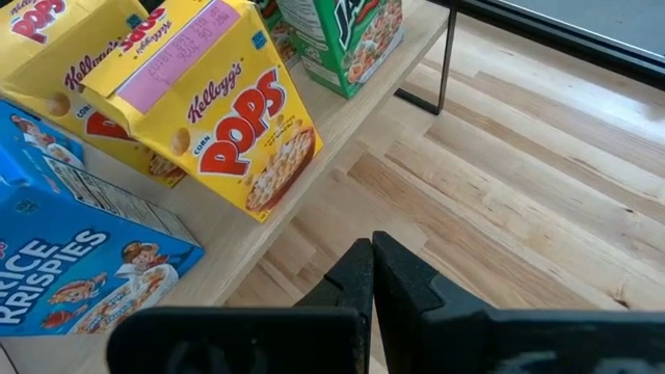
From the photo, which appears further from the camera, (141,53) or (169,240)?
(169,240)

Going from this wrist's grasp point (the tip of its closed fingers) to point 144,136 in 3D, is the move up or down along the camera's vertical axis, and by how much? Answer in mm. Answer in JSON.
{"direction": "up", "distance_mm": 38}

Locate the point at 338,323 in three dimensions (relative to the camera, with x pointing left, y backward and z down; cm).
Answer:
(0.0, -3.5, 1.4)

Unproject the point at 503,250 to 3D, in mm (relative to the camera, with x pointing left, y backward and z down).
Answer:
(-164, -335, 63)

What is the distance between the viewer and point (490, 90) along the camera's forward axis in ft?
1.32

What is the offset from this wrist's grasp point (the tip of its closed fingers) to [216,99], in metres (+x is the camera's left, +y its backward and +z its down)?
(0.065, -0.039, -0.057)

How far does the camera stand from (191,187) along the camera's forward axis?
25.6 centimetres

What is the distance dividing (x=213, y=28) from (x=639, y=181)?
40.8 centimetres

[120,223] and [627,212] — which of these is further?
[627,212]

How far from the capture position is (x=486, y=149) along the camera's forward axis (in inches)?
14.86

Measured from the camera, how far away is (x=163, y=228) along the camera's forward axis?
0.660 ft

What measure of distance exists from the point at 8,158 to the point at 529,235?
0.39 metres

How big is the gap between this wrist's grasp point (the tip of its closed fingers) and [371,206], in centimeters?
27.2

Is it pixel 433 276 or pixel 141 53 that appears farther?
pixel 141 53

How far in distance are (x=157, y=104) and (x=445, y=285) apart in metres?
0.12

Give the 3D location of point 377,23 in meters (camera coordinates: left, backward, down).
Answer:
(-0.026, -0.228, -0.111)

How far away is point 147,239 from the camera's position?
0.603 ft

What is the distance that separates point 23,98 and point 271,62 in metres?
0.12

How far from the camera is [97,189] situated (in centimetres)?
17.3

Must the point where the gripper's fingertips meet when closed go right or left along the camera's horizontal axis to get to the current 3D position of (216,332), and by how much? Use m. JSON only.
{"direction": "left", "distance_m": 0.024}

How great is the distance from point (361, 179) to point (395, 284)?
323 millimetres

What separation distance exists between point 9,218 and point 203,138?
0.250 feet

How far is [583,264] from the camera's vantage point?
12.48 inches

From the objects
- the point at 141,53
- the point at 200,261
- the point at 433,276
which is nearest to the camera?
the point at 433,276

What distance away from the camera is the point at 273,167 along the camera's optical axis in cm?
20.7

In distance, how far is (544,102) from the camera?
1.261ft

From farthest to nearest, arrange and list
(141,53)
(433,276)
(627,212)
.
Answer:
1. (627,212)
2. (141,53)
3. (433,276)
